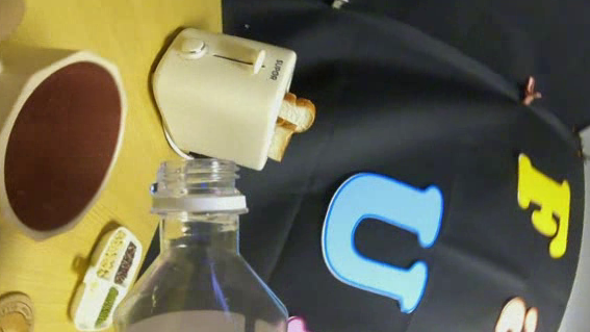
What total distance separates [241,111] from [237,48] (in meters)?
0.10

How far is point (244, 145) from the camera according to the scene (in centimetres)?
49.0

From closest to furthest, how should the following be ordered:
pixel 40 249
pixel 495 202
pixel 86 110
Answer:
1. pixel 86 110
2. pixel 40 249
3. pixel 495 202

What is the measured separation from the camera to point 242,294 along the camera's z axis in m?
0.10

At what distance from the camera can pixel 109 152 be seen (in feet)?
0.45

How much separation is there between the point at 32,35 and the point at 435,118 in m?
1.00

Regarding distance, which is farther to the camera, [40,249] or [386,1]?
[386,1]

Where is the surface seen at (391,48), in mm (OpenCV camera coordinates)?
(325, -436, 1007)

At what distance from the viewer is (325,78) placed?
3.163 ft

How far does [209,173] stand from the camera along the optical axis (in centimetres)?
10.2

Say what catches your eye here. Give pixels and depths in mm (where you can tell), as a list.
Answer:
- cream cup (8, 143)
- cream toaster (227, 96): 401 mm
- small wrapped packet (107, 278): 344 mm

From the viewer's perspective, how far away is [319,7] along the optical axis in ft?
3.16

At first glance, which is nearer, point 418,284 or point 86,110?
point 86,110

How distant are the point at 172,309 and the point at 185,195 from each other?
40 mm

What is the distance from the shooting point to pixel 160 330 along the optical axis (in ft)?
0.27

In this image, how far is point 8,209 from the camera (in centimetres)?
7.4

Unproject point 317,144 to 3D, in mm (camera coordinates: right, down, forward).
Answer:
(58, -63, 853)

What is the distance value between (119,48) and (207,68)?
0.387ft
